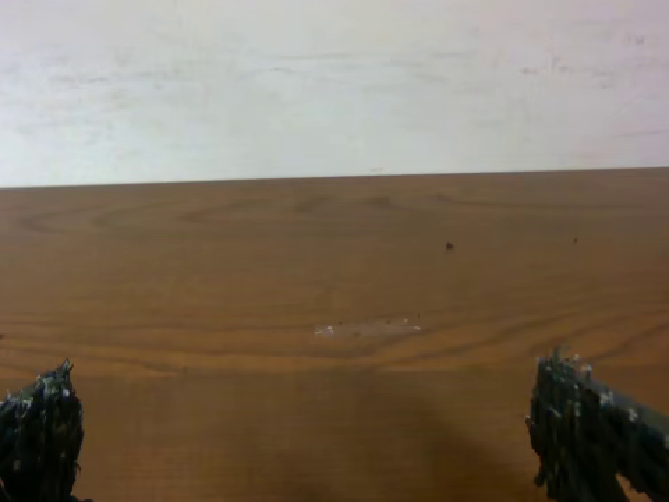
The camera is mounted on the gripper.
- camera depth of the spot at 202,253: 0.45 m
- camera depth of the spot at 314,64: 0.54 m
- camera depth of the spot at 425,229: 0.49 m
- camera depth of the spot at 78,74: 0.52 m
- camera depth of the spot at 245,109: 0.56 m
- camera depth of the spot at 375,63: 0.55 m
